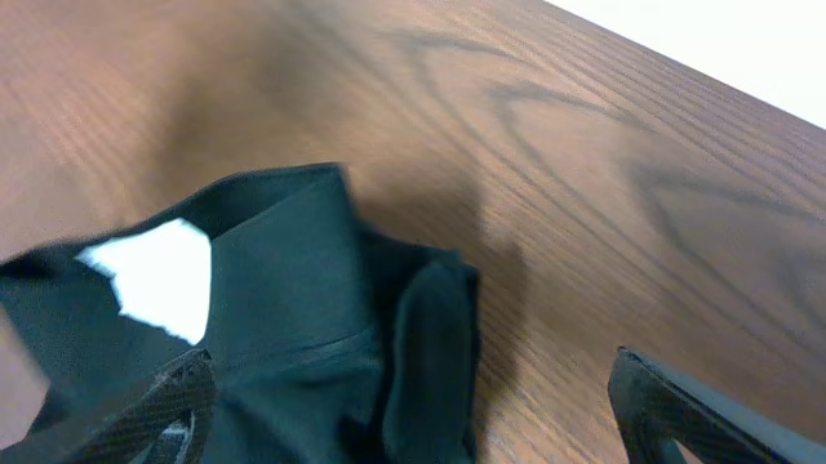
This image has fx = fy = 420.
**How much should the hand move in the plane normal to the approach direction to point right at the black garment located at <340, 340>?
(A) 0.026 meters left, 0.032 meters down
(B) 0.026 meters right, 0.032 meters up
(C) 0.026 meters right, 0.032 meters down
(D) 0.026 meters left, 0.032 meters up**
A

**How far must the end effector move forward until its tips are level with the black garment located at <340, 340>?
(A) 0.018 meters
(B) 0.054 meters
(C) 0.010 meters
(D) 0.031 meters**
B

